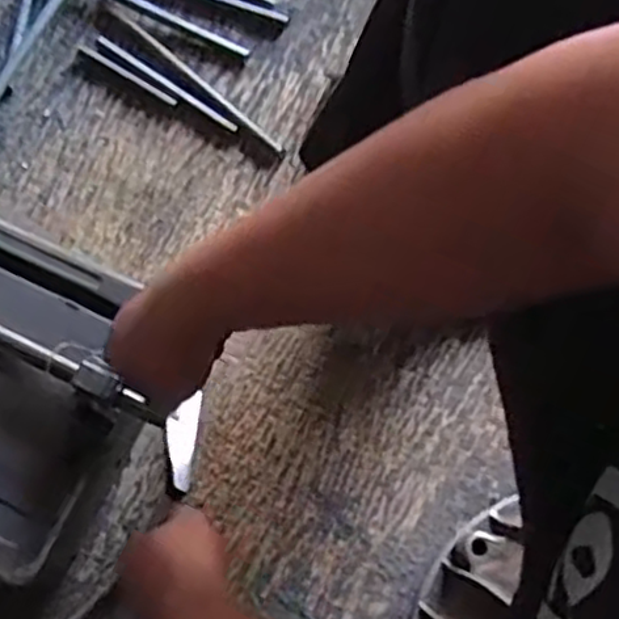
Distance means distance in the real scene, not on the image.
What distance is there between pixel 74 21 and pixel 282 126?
0.758ft

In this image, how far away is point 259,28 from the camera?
2.630 ft

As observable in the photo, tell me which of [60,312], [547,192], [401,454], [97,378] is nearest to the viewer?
[547,192]

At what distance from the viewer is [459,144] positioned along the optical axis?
295 mm

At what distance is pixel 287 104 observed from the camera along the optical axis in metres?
0.786

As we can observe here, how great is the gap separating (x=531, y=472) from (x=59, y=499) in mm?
353

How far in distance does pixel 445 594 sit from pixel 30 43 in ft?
2.033

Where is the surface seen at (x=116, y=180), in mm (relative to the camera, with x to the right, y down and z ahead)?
(-182, -122, 762)

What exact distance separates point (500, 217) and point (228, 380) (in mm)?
447

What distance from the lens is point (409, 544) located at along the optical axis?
699 mm

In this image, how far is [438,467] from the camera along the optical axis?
0.718 m

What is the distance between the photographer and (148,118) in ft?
2.539

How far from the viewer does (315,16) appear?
2.642 feet

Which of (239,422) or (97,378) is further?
(239,422)

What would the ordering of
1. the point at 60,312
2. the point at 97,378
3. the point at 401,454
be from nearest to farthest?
1. the point at 97,378
2. the point at 60,312
3. the point at 401,454

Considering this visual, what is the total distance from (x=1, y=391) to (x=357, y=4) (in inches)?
19.67

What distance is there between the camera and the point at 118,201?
757mm

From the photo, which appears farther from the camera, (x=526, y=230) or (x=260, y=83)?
(x=260, y=83)

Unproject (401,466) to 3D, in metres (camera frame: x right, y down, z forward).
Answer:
(0.076, 0.132, 0.717)

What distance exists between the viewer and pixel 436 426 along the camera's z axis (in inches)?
28.64

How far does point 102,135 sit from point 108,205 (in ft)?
0.236

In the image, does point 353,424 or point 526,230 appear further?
point 353,424

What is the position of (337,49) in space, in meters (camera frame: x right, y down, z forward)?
(0.026, -0.250, 0.802)
